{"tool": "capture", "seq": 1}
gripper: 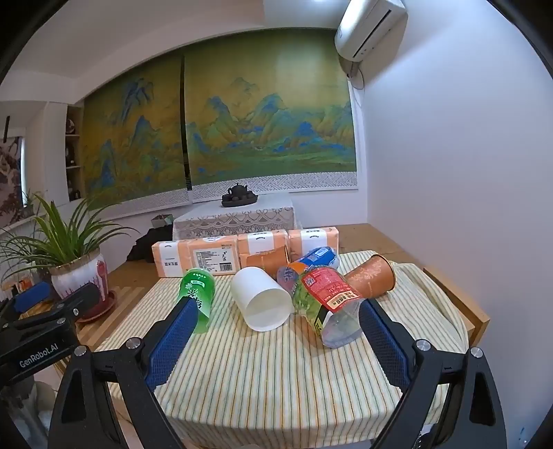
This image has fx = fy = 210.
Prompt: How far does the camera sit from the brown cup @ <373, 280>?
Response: 0.32 m

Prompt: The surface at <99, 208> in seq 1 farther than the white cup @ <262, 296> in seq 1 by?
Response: 1.53 m

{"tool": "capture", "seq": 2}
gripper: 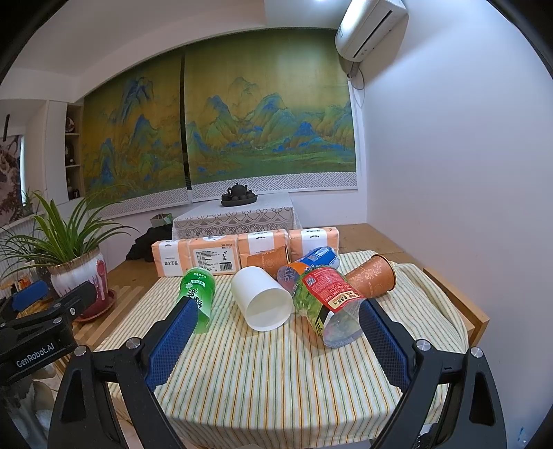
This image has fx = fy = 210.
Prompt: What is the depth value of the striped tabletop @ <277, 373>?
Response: 0.23 m

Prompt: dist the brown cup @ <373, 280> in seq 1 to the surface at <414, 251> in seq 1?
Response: 1.09 m

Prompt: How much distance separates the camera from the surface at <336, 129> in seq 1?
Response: 1.62 m

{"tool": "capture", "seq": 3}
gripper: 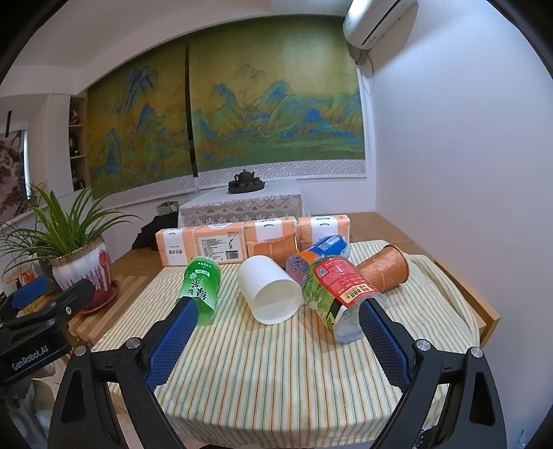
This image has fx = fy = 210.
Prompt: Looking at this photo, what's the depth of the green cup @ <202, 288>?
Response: 0.29 m

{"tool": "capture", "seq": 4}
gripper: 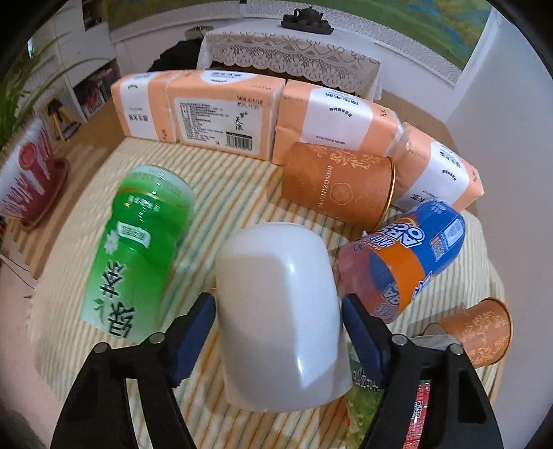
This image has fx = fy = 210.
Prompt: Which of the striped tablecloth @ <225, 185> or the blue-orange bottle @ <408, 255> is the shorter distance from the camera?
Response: The blue-orange bottle

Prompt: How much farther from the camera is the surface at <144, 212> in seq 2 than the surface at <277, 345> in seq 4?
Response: 1.75 m

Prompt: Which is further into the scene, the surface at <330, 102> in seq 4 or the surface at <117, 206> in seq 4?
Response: The surface at <330, 102> in seq 4

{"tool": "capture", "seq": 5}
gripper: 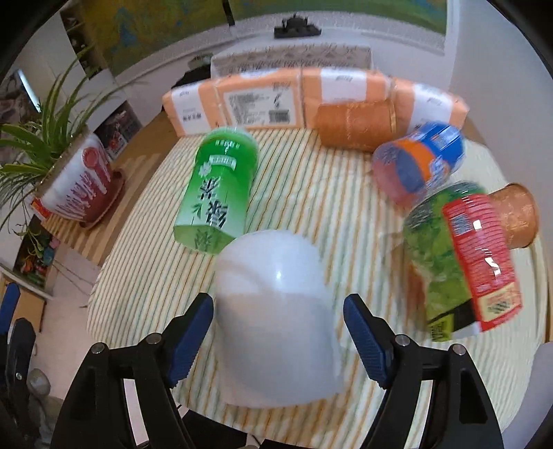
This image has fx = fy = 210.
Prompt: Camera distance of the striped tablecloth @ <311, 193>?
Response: 0.22 m

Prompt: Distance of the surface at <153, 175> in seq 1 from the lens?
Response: 1.73 m

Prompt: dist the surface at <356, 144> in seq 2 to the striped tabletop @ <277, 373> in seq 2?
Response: 1.88 m

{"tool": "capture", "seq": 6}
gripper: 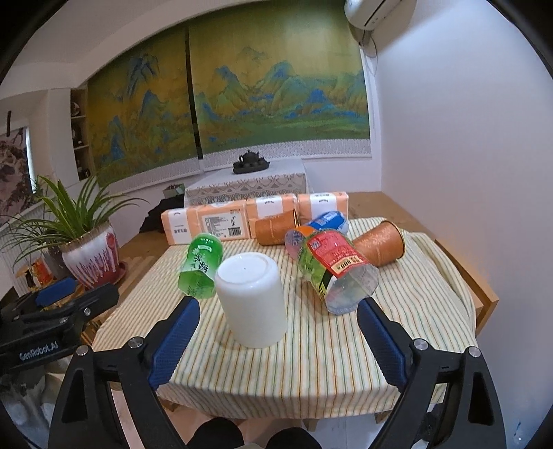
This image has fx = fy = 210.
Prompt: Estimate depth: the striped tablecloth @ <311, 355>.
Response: 0.22 m

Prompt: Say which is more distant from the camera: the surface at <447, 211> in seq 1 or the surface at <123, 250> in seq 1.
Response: The surface at <123, 250> in seq 1

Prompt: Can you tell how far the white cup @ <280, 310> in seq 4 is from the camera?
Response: 0.09 m

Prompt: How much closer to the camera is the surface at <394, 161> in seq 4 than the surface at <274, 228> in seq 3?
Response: 0.29 m

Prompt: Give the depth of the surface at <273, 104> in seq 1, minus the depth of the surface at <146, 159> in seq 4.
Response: 1.35 m

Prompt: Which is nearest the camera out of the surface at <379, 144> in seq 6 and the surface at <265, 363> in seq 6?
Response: The surface at <265, 363> in seq 6

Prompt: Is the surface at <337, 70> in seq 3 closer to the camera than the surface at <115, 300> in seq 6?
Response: No

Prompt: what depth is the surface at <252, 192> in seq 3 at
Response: 1.29 m

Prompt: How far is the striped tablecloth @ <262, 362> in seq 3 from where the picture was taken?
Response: 0.23 m

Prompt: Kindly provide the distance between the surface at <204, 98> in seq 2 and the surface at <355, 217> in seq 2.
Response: 1.76 m

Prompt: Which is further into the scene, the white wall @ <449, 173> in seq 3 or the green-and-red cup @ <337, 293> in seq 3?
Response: The white wall

